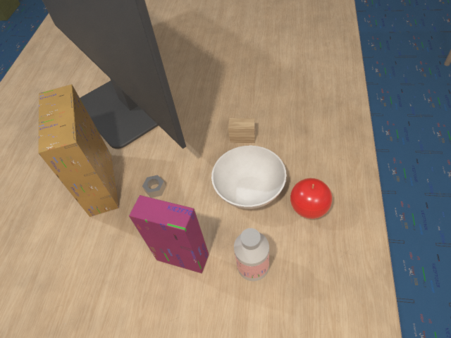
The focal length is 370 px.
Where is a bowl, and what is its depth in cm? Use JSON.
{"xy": [249, 177], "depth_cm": 75.3}
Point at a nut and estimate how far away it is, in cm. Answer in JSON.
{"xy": [153, 182], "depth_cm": 76.2}
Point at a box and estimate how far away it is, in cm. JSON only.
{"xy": [170, 232], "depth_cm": 53.7}
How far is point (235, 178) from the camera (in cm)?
75.3
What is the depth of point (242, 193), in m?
0.731
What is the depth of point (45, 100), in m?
0.644
